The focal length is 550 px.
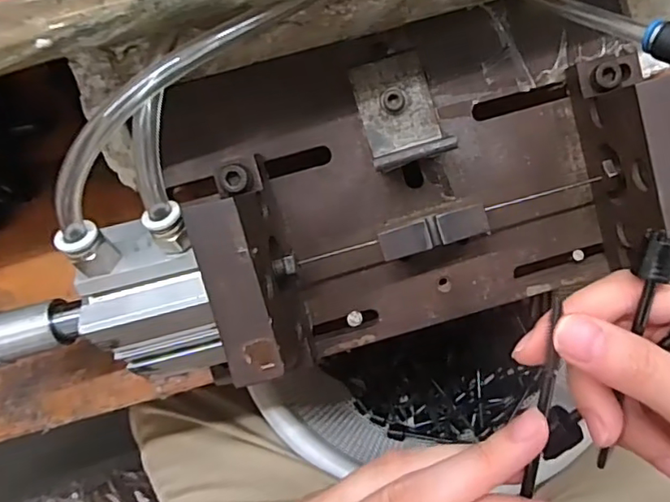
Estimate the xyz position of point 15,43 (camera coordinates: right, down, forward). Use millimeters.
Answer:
(-102, -68, 198)

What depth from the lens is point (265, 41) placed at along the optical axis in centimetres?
28.2

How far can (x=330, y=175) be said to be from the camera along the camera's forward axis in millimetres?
275

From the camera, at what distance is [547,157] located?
0.862 feet

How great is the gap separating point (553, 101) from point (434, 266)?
0.102 meters

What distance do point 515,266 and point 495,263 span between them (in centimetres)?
1.0

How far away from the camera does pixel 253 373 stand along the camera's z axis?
0.220 m

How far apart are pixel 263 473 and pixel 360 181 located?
0.978ft

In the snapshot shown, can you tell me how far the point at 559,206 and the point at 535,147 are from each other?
0.033 meters

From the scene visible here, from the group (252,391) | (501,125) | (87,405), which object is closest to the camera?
(501,125)

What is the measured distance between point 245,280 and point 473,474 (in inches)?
4.10

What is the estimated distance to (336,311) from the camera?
0.287 m

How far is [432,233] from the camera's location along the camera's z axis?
0.245m

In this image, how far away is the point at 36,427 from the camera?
32.7cm

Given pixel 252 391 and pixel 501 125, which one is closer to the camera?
pixel 501 125

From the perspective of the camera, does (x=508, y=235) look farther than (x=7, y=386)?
No

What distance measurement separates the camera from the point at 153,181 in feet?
0.704

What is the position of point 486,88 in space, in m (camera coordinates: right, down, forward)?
(0.075, -0.080, 0.261)

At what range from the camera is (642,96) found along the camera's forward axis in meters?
0.190

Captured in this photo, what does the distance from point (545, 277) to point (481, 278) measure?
0.034 m

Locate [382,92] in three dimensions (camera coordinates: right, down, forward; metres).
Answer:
(0.024, -0.076, 0.261)

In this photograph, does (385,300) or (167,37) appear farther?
(385,300)

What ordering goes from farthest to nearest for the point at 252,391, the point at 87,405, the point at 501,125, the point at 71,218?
the point at 252,391 → the point at 87,405 → the point at 501,125 → the point at 71,218
